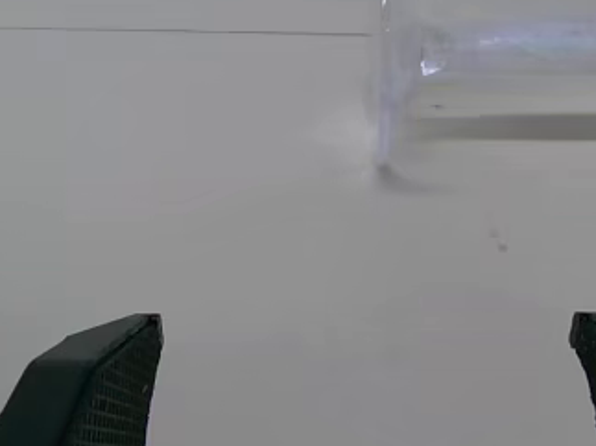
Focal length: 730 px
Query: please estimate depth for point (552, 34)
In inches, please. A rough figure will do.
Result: 9
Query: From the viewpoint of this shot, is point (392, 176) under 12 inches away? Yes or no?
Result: yes
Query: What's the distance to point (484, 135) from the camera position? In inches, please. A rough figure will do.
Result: 9
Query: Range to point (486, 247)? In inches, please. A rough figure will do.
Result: 8
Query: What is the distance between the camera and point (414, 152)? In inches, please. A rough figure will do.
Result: 9
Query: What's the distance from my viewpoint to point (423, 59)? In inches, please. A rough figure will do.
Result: 9
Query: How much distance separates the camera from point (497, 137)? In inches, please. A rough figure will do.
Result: 9
